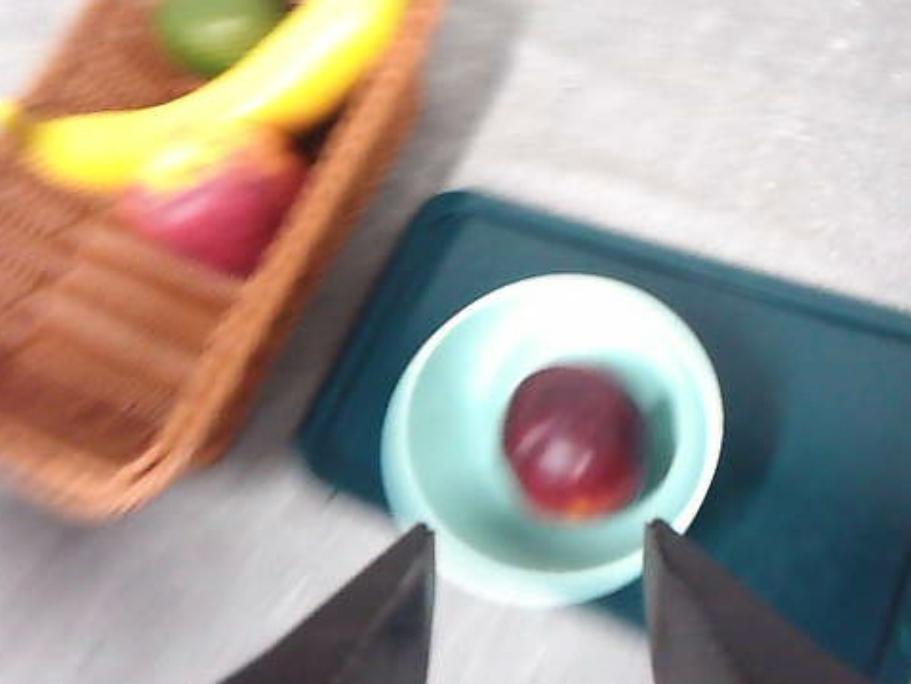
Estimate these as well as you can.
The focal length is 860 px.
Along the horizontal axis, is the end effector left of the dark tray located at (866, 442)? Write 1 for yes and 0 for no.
1
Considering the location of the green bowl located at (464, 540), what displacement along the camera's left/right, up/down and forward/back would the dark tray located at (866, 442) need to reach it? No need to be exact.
left 156 mm; down 33 mm; back 25 mm
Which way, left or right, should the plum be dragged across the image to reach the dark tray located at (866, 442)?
right
